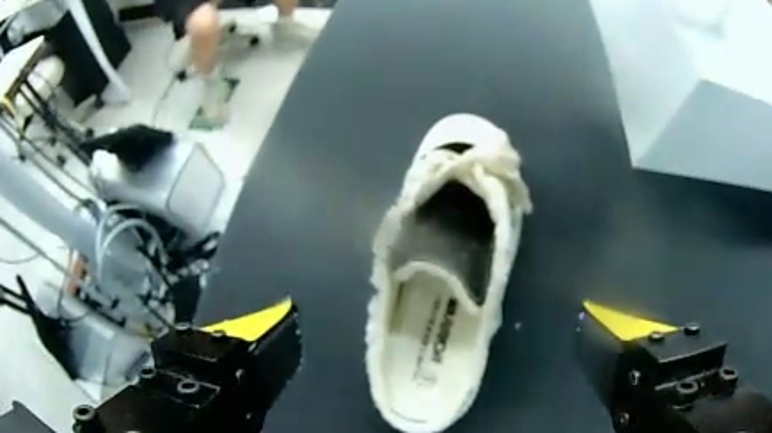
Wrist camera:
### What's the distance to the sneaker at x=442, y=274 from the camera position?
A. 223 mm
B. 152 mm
A. 223 mm

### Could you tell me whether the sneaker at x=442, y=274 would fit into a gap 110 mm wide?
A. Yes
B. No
A. Yes

